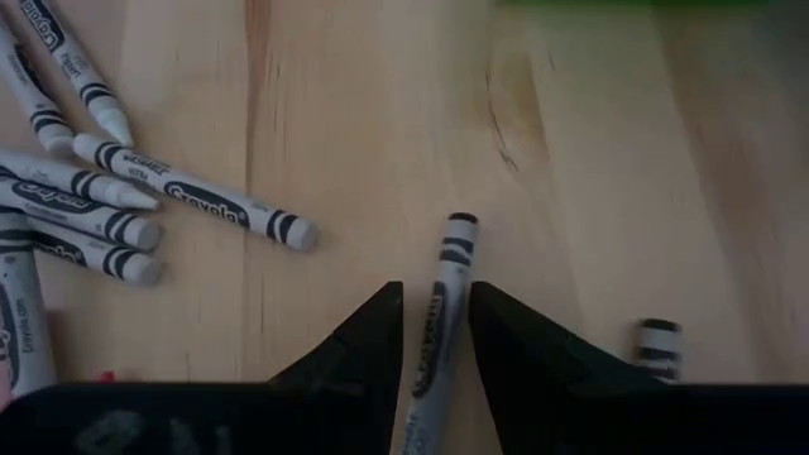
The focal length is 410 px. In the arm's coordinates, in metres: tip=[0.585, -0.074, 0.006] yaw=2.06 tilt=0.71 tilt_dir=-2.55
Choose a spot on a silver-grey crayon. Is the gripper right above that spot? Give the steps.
Silver-grey crayon: pixel (435, 315)
Spot straight below the gripper: (444, 302)
Offset right in the image: about -0.002 m
Offset up in the image: about -0.004 m
Image right, in the arm's axes = (cos(yaw), sin(yaw)) = (cos(2.06), sin(2.06)) = (-0.470, 0.883)
Image up, in the arm's axes = (-sin(yaw), cos(yaw)) = (-0.883, -0.470)
Move = offset right * image right + offset up * image up = -0.002 * (-0.470, 0.883) + (-0.004) * (-0.883, -0.470) = (0.004, 0.000) m
Goal = tip + move = (0.585, -0.074) + (0.004, 0.000) = (0.589, -0.074) m
Length of the move = sqrt(0.004^2 + 0.000^2) = 0.004 m
Lined up (within 0.02 m)? 0.004 < 0.02, so yes
